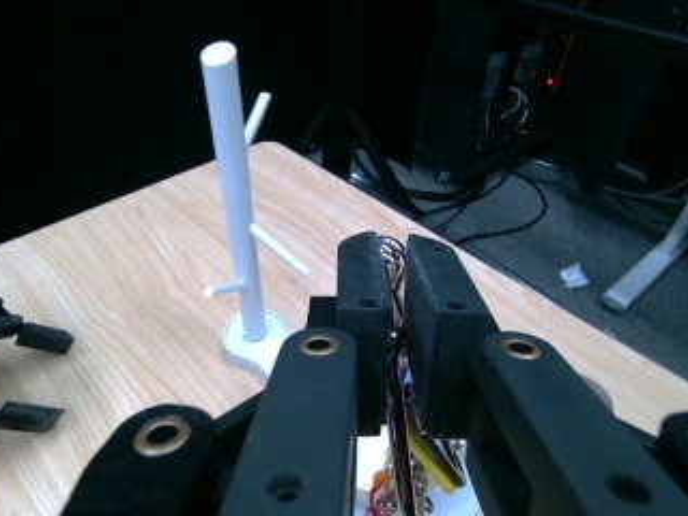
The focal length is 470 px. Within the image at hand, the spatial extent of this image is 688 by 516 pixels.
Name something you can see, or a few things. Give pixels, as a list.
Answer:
- keys (416, 426)

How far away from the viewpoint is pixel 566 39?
169.6cm

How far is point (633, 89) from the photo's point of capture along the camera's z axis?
1.30 m

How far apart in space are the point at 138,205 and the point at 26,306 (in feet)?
0.59

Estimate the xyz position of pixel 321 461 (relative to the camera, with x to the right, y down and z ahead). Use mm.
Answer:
(-2, 22, 50)

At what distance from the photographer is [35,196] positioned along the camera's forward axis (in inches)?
40.43

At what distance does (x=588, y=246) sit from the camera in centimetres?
155.2

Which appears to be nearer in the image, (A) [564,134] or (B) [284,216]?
(B) [284,216]

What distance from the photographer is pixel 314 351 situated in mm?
71

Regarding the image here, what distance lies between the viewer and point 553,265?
58.33 inches

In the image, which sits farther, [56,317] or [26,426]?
[56,317]

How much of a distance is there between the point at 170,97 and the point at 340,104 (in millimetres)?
539

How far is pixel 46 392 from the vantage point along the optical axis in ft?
1.30

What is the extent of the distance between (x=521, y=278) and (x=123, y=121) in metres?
1.19

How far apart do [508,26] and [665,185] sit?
86.5cm

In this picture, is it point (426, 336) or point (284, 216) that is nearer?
point (426, 336)

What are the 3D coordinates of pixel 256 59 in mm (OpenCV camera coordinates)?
(-252, -578, 1361)

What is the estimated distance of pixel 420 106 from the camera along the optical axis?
5.331ft
